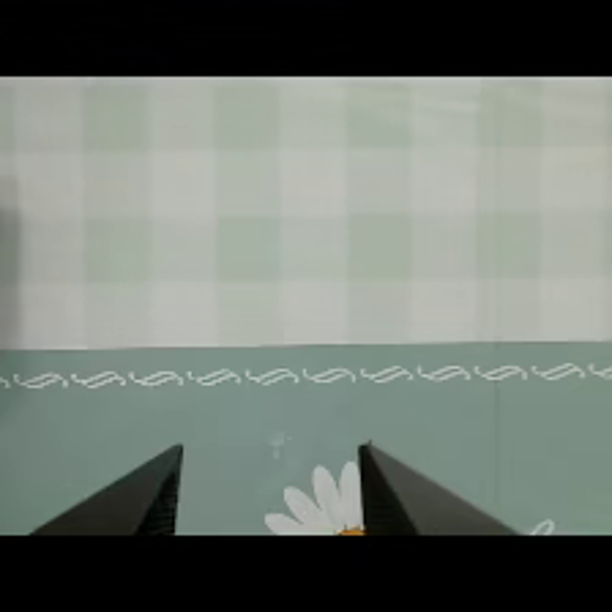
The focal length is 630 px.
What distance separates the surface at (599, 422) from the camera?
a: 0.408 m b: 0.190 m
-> a
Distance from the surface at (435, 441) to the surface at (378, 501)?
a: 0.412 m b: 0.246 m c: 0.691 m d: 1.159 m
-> b
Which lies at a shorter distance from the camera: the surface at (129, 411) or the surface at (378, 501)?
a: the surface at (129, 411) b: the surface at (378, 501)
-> b
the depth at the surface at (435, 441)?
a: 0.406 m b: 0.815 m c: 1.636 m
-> a
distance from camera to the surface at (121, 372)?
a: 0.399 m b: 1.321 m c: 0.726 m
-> a
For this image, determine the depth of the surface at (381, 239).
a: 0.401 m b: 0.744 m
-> a
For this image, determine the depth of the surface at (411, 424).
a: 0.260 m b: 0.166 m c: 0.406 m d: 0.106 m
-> c
